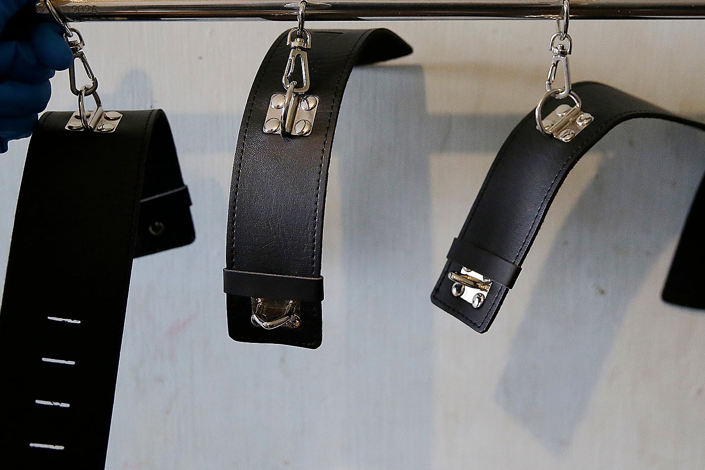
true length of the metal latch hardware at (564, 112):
0.089 meters
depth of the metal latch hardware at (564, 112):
0.506 meters
